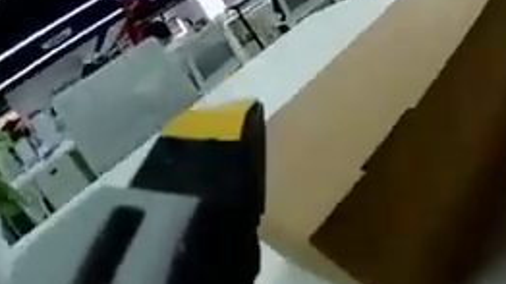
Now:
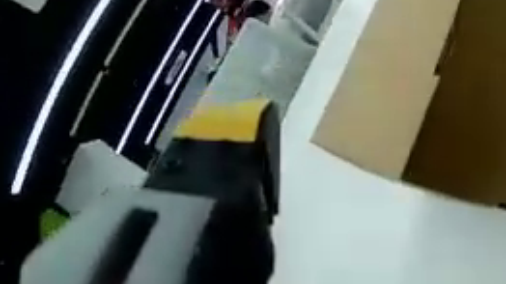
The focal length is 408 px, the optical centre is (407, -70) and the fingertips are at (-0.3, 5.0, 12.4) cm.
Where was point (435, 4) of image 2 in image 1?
[368, 112]
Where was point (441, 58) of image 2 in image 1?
[369, 159]
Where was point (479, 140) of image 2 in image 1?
[380, 239]
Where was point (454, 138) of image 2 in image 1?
[360, 226]
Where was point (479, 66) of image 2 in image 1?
[396, 184]
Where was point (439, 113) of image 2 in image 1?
[353, 201]
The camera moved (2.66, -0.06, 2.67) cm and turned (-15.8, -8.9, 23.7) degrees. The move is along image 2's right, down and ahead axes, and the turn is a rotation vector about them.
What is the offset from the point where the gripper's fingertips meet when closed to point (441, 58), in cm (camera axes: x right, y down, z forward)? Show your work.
In image 1: (369, 159)
Lens distortion: too large to triangulate
Depth ≈ 14.5 cm
Right of the camera ≈ 1.2 cm
Down from the camera ≈ 4.8 cm
Offset = (right, down, depth) − fingertips = (1.2, 4.8, 14.5) − (-0.3, 5.0, 12.4) = (1.5, -0.2, 2.1) cm
If I closed now, would that point be between the fingertips? no
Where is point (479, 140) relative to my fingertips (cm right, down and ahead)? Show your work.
In image 1: (380, 239)
Lens distortion: too large to triangulate
Depth ≈ 13.4 cm
Right of the camera ≈ 2.6 cm
Down from the camera ≈ 7.7 cm
Offset = (right, down, depth) − fingertips = (2.6, 7.7, 13.4) − (-0.3, 5.0, 12.4) = (2.9, 2.7, 1.0) cm
If I closed now, would that point be between the fingertips? no
